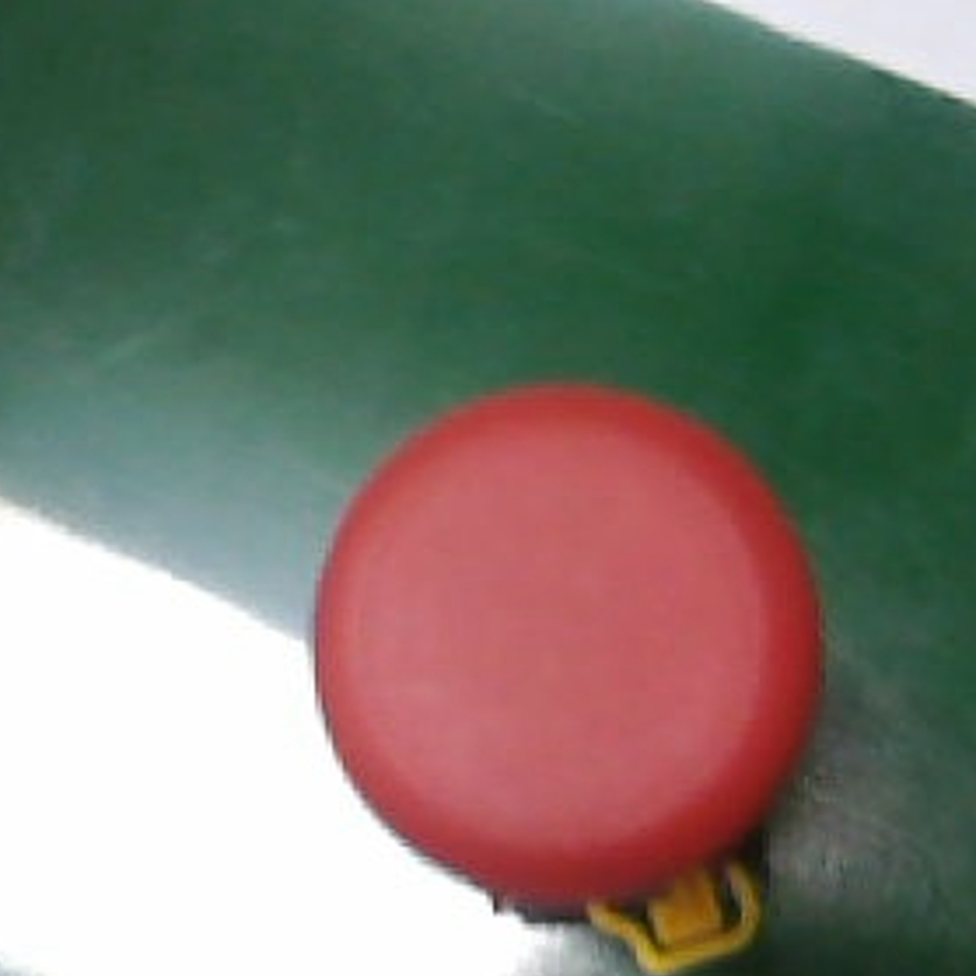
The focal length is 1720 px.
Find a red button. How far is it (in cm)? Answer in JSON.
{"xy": [568, 613], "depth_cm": 12.9}
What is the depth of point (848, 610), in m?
0.201
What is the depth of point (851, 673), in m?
0.200
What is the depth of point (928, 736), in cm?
19.8
